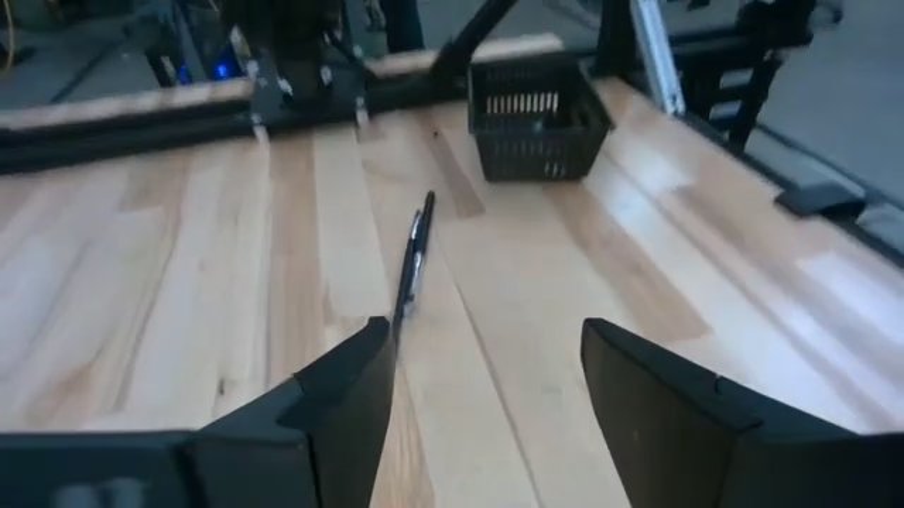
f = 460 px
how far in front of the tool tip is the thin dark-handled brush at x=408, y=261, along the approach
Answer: 205 millimeters.
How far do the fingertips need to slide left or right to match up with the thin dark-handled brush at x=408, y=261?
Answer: Left 43 millimeters.
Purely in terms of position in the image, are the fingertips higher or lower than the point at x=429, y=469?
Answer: Higher.
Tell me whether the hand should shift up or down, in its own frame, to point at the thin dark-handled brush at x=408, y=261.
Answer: Down.
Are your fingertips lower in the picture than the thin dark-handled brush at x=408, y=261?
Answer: Yes.
